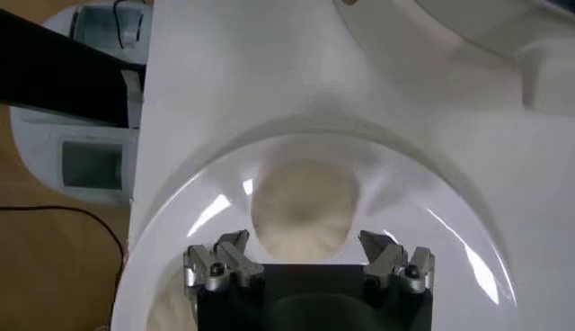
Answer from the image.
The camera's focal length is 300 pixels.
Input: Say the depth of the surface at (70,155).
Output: 80.3 cm
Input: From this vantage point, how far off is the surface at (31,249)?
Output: 105.8 cm
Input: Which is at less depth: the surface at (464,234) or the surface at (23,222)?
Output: the surface at (464,234)
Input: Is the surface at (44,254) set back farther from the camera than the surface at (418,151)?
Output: yes
